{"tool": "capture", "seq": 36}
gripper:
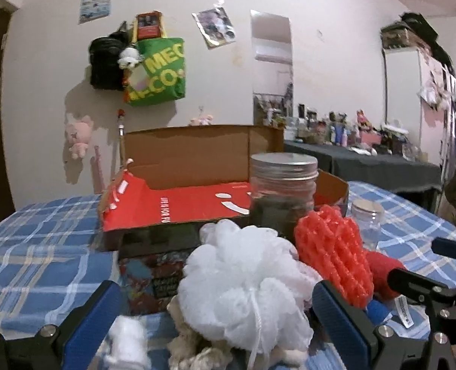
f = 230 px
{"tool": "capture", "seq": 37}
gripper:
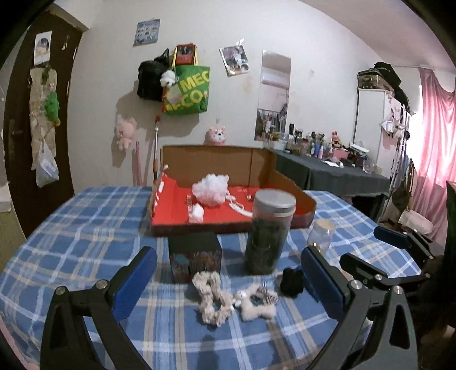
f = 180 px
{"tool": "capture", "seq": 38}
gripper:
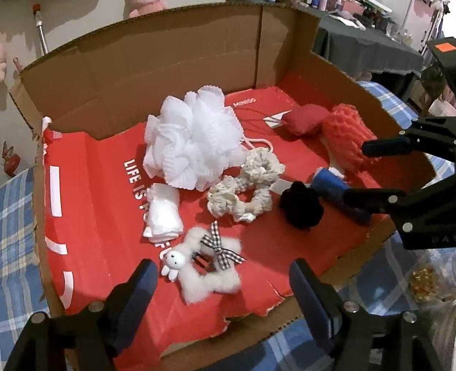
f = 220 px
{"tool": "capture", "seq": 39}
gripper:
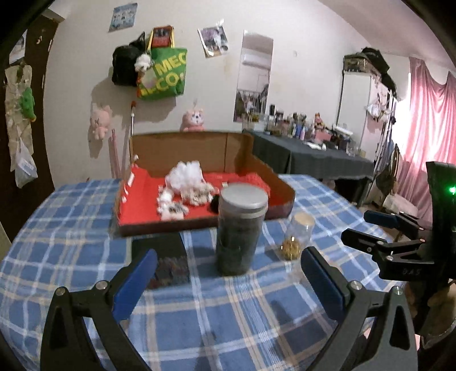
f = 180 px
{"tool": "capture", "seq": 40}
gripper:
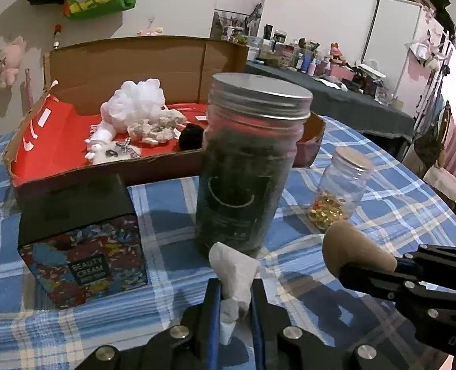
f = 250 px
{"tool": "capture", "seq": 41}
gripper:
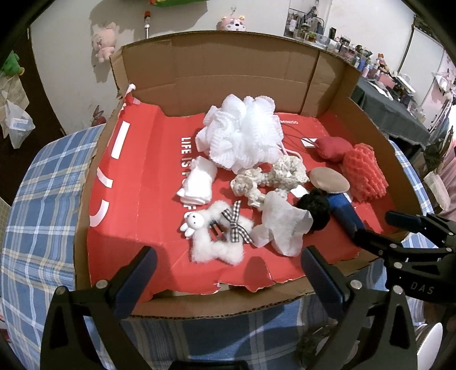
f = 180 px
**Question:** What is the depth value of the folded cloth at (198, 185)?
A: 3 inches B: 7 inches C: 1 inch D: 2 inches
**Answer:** B

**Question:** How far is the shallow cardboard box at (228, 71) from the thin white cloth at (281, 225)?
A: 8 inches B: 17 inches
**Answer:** A

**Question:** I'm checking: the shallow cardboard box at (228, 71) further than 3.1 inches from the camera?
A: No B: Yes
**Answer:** B

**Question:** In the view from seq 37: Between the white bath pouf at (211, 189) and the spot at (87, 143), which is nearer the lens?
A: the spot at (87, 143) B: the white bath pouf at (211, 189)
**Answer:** B

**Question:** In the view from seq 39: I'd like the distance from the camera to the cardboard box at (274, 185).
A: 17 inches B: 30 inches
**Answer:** A

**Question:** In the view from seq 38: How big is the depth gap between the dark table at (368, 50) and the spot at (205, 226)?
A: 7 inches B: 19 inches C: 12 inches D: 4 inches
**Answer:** B

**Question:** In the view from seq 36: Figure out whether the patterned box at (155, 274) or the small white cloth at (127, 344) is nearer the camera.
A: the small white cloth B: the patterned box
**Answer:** A

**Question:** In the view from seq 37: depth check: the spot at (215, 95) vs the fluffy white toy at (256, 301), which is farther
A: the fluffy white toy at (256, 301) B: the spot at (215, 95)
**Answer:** B

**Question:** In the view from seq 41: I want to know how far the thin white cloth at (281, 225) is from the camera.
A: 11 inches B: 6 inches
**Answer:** B

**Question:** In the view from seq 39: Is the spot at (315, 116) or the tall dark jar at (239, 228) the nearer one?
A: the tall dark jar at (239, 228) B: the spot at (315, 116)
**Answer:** A

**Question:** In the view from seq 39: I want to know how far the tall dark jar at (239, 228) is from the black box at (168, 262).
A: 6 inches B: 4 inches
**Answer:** B

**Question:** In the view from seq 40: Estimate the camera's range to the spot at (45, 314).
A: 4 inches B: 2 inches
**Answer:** A

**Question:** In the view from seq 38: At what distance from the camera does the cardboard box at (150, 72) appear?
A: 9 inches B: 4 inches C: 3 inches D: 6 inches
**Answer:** A

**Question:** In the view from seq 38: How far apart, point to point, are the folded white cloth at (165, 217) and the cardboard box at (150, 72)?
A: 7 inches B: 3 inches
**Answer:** A

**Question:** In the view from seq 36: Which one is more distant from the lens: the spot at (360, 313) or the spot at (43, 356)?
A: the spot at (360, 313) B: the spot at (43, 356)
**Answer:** A

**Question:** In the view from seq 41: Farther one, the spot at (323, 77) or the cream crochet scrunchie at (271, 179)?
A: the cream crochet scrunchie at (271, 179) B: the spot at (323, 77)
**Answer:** B

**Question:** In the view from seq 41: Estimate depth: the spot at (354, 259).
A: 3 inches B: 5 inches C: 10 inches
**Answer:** B

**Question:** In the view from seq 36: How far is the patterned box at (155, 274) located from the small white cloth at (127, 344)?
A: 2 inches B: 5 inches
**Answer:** A

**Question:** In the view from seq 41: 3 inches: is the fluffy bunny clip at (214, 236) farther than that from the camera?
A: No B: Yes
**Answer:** B

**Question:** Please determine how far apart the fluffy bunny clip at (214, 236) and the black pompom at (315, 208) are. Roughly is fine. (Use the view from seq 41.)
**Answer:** 4 inches

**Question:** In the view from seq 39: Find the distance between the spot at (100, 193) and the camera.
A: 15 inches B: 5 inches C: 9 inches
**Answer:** A

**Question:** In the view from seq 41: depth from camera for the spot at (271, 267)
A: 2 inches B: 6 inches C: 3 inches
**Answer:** B

